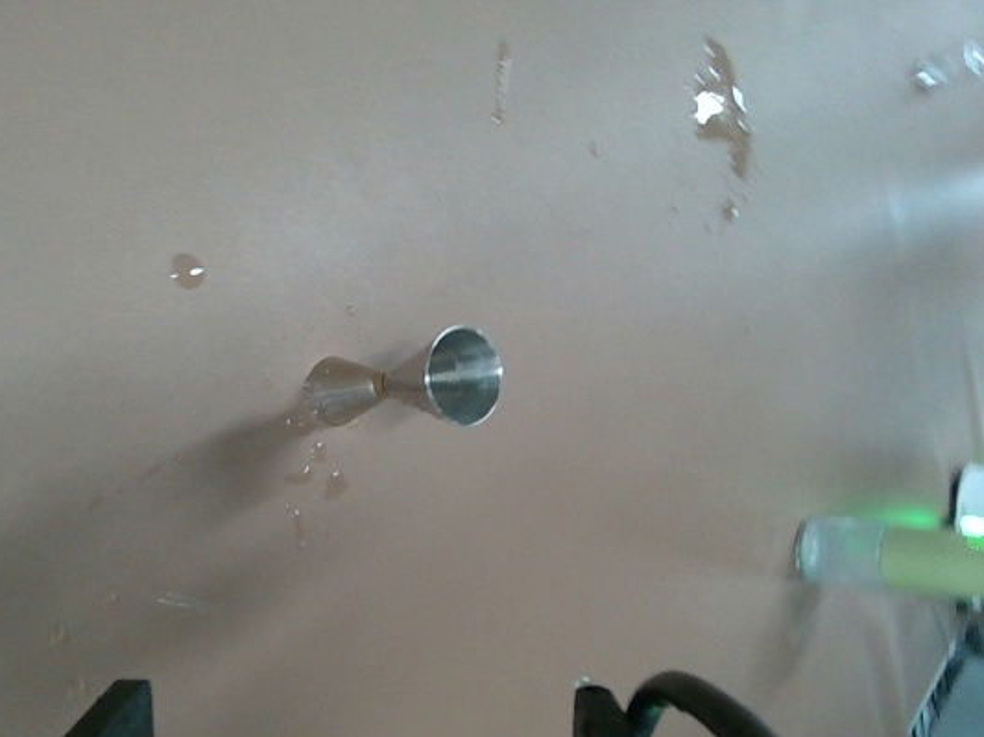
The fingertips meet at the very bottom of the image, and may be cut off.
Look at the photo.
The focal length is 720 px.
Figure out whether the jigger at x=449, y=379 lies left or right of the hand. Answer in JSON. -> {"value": "right"}
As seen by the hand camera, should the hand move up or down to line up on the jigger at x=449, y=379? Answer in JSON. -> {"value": "up"}
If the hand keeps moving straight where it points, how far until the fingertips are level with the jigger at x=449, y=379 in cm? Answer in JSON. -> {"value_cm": 20.1}
